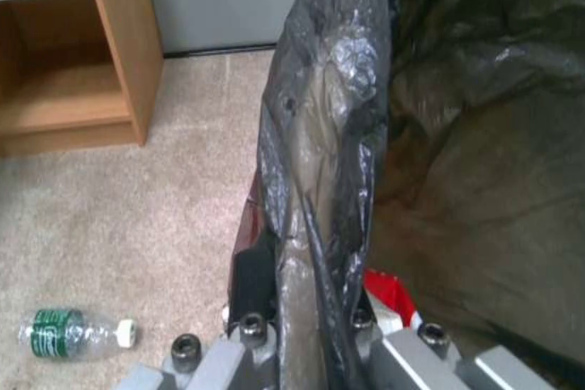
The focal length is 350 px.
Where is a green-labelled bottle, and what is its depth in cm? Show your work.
Location: (69, 333)
Edge pixels: (19, 328), (136, 341)
Size in the image = √((136 - 19)² + (341 - 328)²) = 118 px
Physical size ≈ 20.4 cm
Depth = focal length × physical size / size in the image = 350 × 20.4 / 118 = 60.5 cm
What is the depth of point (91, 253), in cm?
71.4
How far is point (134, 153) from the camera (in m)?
0.874
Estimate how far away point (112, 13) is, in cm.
72.2
